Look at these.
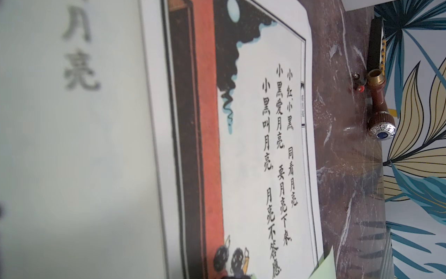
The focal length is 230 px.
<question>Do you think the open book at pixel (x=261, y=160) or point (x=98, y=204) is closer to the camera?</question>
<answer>Point (x=98, y=204).</answer>
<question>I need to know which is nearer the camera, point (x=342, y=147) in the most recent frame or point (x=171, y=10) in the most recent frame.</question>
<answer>Point (x=171, y=10) in the most recent frame.</answer>
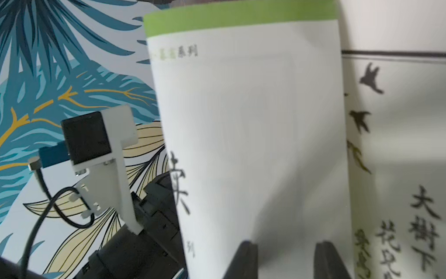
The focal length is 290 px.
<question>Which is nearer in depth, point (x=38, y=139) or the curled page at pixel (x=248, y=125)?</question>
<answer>The curled page at pixel (x=248, y=125).</answer>
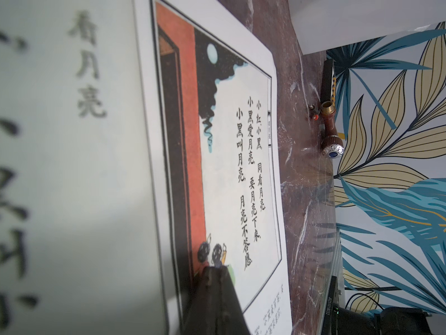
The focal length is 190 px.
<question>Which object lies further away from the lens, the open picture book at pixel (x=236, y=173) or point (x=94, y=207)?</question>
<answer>The open picture book at pixel (x=236, y=173).</answer>
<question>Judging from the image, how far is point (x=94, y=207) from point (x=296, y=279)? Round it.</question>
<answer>Roughly 25 centimetres.</answer>
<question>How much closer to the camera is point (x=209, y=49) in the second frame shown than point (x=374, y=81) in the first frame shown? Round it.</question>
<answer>28 centimetres.</answer>
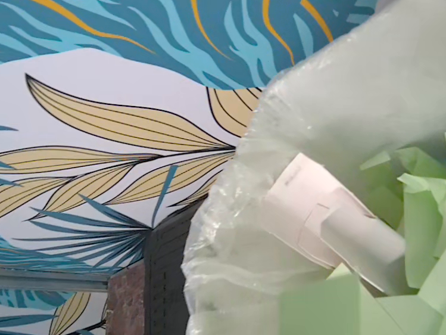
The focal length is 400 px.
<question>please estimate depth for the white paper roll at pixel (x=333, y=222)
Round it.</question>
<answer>Roughly 21 centimetres.</answer>
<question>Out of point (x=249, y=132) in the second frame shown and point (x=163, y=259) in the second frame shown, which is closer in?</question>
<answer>Point (x=249, y=132) in the second frame shown.</answer>
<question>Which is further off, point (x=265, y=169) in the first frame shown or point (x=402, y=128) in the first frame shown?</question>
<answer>Point (x=402, y=128) in the first frame shown.</answer>
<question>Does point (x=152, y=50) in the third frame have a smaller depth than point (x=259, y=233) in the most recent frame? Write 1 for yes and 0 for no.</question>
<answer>1</answer>
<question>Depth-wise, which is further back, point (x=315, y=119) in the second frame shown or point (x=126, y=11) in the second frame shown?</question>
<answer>Point (x=126, y=11) in the second frame shown.</answer>
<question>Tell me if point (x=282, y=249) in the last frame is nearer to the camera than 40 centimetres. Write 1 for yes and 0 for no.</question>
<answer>1</answer>
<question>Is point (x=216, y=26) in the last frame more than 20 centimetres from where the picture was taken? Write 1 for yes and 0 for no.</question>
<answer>1</answer>
